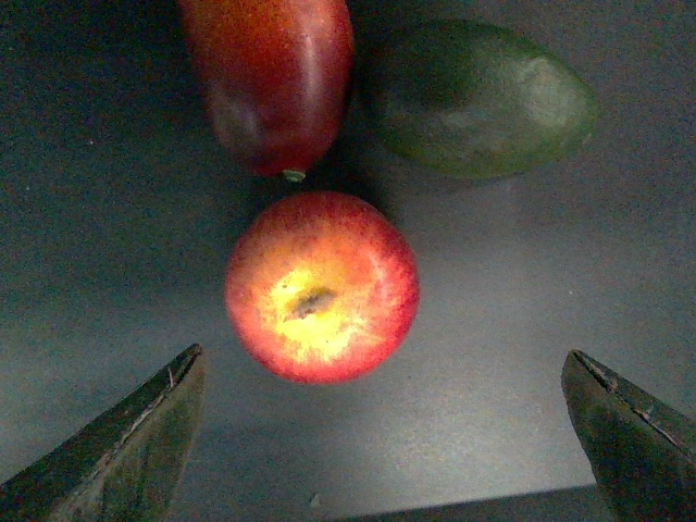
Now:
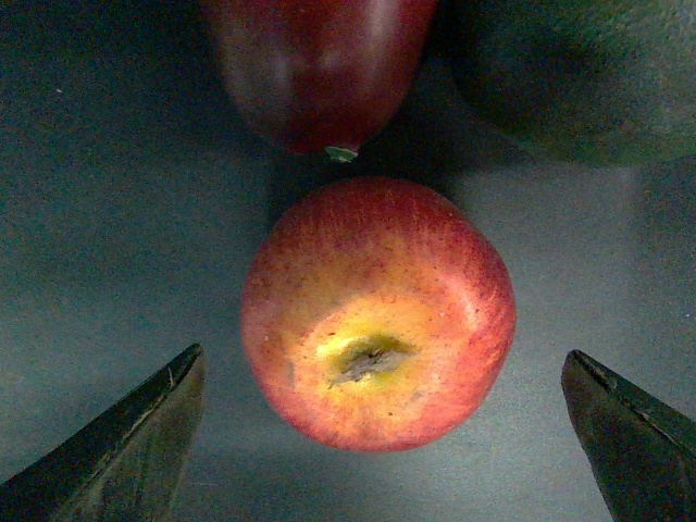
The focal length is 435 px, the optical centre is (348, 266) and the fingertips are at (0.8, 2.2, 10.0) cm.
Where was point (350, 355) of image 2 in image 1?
[297, 301]
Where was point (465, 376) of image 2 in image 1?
[376, 312]
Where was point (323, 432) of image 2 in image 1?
[282, 361]
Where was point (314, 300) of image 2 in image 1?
[272, 264]
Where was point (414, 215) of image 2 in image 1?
[338, 208]
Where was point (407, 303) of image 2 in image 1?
[332, 262]
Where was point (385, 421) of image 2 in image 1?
[324, 348]
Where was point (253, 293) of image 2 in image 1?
[233, 266]
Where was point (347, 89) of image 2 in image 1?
[294, 129]
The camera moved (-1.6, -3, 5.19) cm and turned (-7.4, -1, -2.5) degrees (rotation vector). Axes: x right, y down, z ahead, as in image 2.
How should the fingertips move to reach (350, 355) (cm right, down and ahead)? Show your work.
Match in image 1: (297, 301)
Lens distortion: small
Corrected for the turn = (297, 301) rotated by (7.4, 1, 2.5) degrees = (305, 243)
Shift in y = 243 - 355 = -112 px
Pixels from centre = 243 - 266 = -23 px
Depth = (focal length * move down - pixels from centre * move ahead) / shift = (435 * (-3) - (-23) * 5.19) / (-112) = (-1305 - (-119.37)) / (-112) = -1185.63 / (-112) = 10.6 cm
Right of the camera = (x - centre x) * depth / focal length = (350 - 348) * 10.6 / 435 = 0.0 cm
Down from the camera = (y - centre y) * depth / focal length = (355 - 266) * 10.6 / 435 = 2.2 cm
From the fingertips = (right, down, depth) - fingertips = (0.0, 2.2, 10.6) - (0.8, 2.2, 10.0) = (-0.8, 0.0, 0.6) cm
If I closed now, would that point be between the fingertips? yes
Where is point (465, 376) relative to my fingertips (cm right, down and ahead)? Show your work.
Match in image 1: (376, 312)
Lens distortion: small
Corrected for the turn = (376, 312) rotated by (7.4, 1, 2.5) degrees = (383, 257)
Shift in y = 257 - 376 = -119 px
Pixels from centre = 257 - 266 = -9 px
Depth = (focal length * move down - pixels from centre * move ahead) / shift = (435 * (-3) - (-9) * 5.19) / (-119) = (-1305 - (-46.71)) / (-119) = -1258.29 / (-119) = 10.6 cm
Right of the camera = (x - centre x) * depth / focal length = (465 - 348) * 10.6 / 435 = 2.9 cm
Down from the camera = (y - centre y) * depth / focal length = (376 - 266) * 10.6 / 435 = 2.7 cm
From the fingertips = (right, down, depth) - fingertips = (2.9, 2.7, 10.6) - (0.8, 2.2, 10.0) = (2.1, 0.5, 0.6) cm
If I closed now, would that point be between the fingertips? maybe
